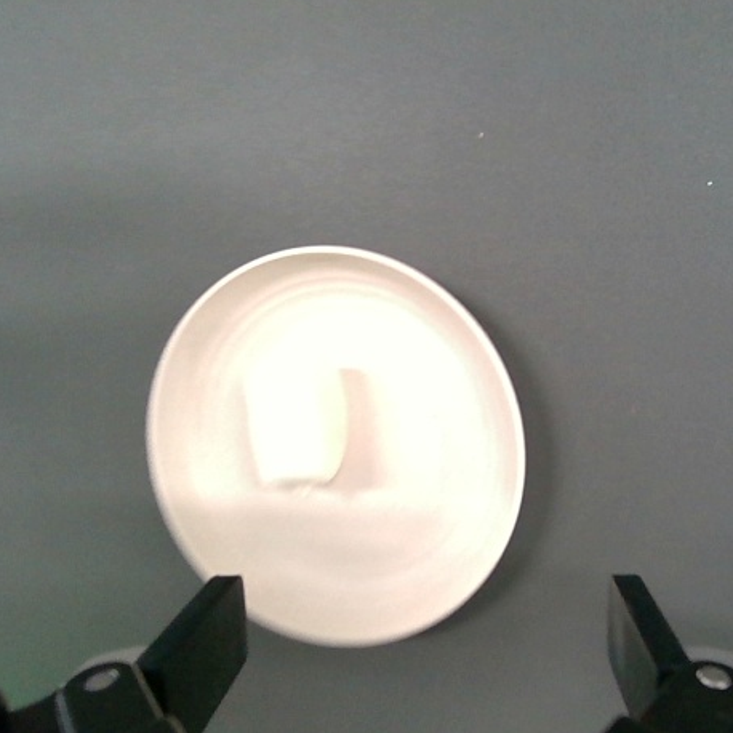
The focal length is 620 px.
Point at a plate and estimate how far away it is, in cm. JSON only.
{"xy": [335, 447], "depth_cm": 29.1}
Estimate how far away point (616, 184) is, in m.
0.282
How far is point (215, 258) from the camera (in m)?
0.326
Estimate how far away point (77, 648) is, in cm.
36.7
